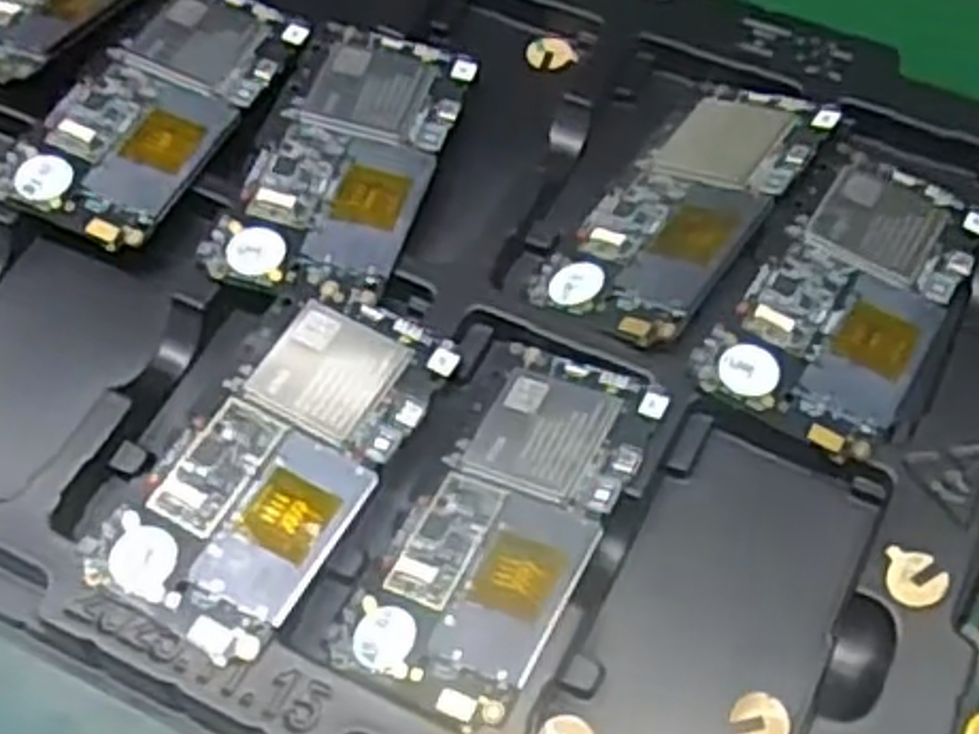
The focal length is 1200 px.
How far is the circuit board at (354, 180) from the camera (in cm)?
44.4
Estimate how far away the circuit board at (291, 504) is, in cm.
38.5
